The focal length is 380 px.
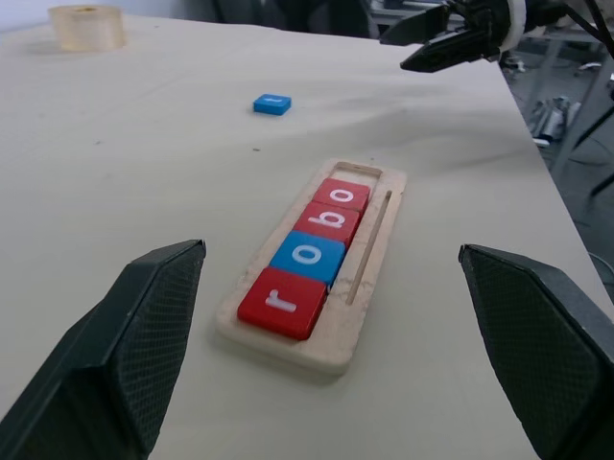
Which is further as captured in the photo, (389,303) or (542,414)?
(389,303)

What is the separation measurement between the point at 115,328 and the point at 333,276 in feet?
0.370

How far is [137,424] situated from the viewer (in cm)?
6.3

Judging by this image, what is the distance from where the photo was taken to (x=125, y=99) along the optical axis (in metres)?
0.362

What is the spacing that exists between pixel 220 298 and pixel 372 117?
24.5 cm

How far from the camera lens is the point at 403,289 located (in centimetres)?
17.8

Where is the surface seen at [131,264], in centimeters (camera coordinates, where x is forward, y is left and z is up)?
(7.6, 3.5, -0.6)

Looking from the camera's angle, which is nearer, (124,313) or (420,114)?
(124,313)

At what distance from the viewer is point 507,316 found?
80 mm

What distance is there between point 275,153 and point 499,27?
0.206m

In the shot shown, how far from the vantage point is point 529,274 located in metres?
0.074

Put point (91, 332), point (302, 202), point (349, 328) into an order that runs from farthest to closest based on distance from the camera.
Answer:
point (302, 202) → point (349, 328) → point (91, 332)

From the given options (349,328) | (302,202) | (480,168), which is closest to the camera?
(349,328)

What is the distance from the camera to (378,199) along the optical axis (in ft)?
0.748

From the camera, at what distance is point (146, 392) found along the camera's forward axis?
6.6 centimetres

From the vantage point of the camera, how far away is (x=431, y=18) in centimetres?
35.0

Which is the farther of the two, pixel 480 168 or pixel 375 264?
pixel 480 168

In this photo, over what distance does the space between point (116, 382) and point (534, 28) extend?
39.6 cm

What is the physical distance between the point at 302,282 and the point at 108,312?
0.334 ft

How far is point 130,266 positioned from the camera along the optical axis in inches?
2.96

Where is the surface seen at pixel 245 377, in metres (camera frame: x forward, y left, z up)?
(0.139, 0.023, -0.053)

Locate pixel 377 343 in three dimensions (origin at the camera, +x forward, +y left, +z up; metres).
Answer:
(0.154, -0.028, -0.045)

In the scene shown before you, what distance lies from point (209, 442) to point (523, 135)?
1.095ft
